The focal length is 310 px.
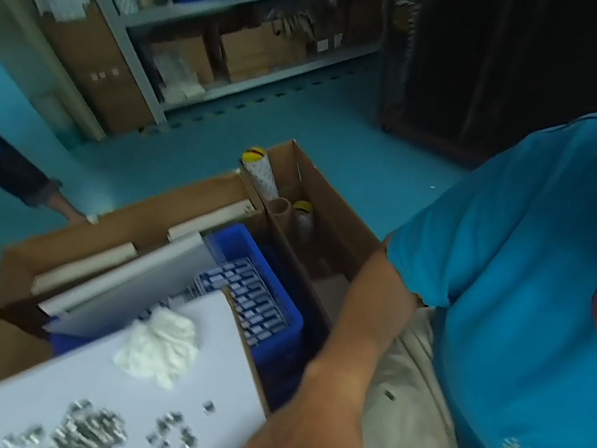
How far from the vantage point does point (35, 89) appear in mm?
1669

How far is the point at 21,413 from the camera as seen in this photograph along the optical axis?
0.287m

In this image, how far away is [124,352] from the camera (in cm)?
29.8

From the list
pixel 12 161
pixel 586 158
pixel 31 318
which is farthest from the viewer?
pixel 12 161

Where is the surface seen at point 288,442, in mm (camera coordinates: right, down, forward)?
(-7, 153, 220)

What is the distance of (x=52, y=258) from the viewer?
3.108 feet

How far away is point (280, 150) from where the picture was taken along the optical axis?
1.126m

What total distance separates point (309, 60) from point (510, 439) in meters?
2.815

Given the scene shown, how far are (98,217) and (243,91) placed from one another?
1.762 m

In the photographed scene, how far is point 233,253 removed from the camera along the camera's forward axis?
33.11 inches

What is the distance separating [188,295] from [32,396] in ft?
1.743

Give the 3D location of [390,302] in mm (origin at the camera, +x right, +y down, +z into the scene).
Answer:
(99, 84, 331)

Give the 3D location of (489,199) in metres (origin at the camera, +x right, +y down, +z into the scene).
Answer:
(0.140, -0.018, 0.223)

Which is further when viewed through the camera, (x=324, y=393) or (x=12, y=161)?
(x=12, y=161)

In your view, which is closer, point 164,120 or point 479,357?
point 479,357

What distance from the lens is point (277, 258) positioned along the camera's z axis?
964 millimetres

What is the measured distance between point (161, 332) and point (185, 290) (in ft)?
1.783

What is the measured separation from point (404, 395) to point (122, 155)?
2355 mm

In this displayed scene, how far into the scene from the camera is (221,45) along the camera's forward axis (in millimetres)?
2089

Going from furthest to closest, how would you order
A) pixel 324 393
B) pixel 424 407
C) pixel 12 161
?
1. pixel 12 161
2. pixel 424 407
3. pixel 324 393

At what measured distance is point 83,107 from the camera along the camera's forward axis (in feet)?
6.026

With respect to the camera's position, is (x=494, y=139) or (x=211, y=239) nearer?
(x=211, y=239)

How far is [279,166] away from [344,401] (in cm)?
100.6
